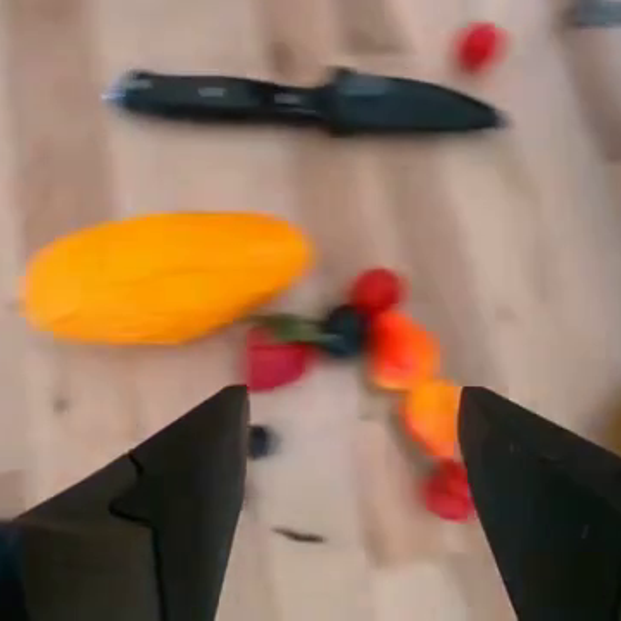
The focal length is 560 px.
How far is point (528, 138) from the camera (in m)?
0.31
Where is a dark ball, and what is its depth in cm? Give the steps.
Position in the image: (342, 344)
Edges: (340, 356), (345, 306)
Size in the image = sqrt((345 - 340)^2 + (356 - 306)^2) = 50 px
True size ≈ 2.3 cm
Distance = focal length * true size / size in the image = 560 * 2.3 / 50 = 25.8 cm
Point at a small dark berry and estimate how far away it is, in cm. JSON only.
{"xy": [261, 437], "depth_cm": 24.7}
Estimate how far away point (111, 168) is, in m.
0.28
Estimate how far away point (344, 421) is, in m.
0.26
